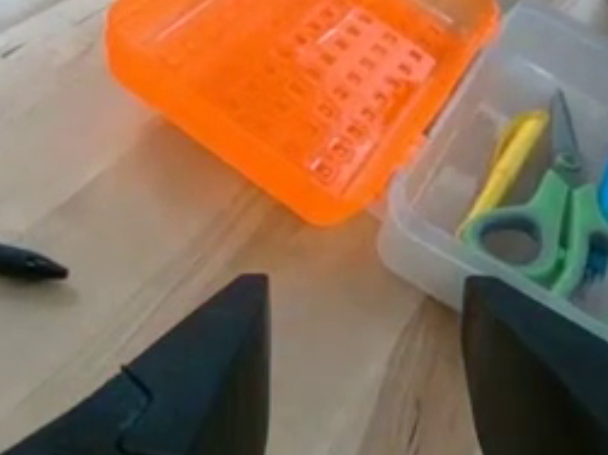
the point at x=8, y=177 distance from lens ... 301mm.
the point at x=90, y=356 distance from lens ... 263mm.
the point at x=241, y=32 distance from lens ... 384mm.
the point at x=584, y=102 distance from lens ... 445mm.
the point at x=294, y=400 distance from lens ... 275mm.
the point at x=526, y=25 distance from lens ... 433mm.
